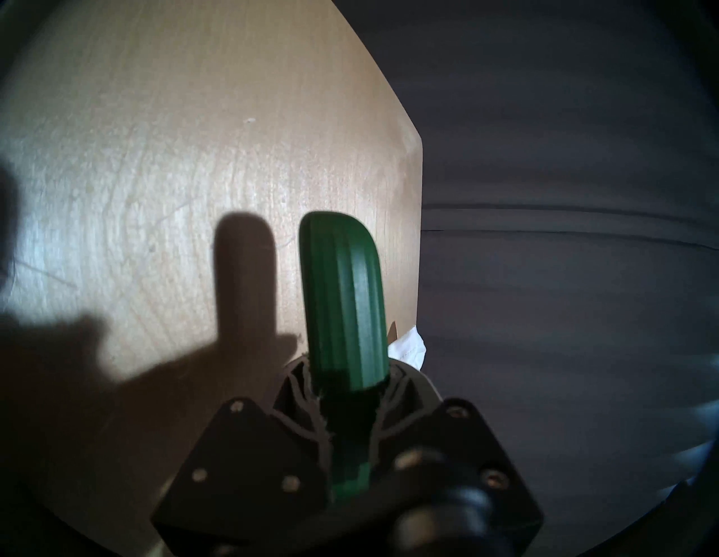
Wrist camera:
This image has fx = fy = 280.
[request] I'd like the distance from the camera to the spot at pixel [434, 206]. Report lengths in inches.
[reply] 36.6
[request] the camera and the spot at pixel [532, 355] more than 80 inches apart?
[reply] Nope
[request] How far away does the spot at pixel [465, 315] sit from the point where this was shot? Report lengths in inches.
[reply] 38.2
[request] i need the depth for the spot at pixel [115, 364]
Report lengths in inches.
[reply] 2.3
